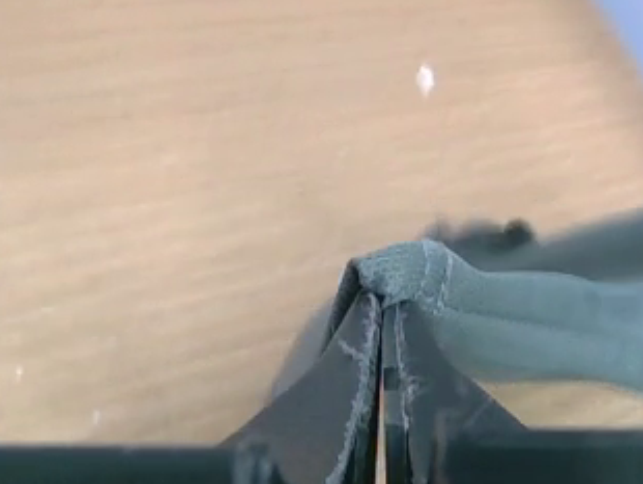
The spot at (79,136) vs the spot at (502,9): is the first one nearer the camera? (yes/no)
yes
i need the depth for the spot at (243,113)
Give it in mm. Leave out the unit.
740
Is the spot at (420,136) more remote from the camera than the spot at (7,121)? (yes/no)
yes
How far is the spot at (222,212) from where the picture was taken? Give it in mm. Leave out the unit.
683
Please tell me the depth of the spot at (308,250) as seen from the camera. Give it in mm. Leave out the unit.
689
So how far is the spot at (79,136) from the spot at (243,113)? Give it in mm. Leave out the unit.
142
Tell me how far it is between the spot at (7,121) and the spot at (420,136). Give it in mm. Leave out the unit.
363
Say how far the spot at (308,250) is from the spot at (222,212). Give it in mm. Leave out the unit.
76
